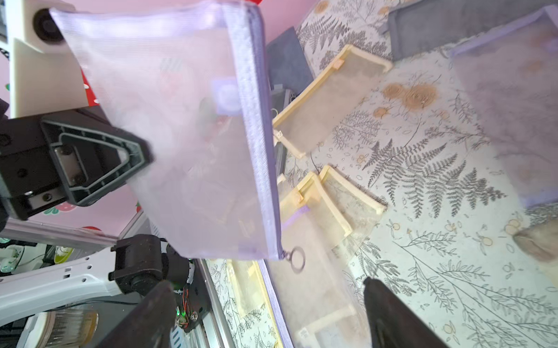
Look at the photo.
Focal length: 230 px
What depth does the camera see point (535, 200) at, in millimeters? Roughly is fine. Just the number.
261
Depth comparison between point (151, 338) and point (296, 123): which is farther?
point (296, 123)
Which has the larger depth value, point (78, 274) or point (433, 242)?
point (78, 274)
